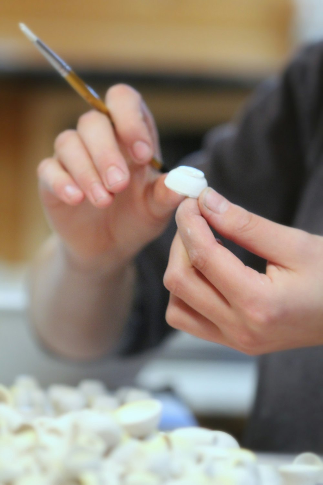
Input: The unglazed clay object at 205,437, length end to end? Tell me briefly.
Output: Looks like 3.6cm.
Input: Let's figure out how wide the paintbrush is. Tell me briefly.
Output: My estimate is 0.7cm.
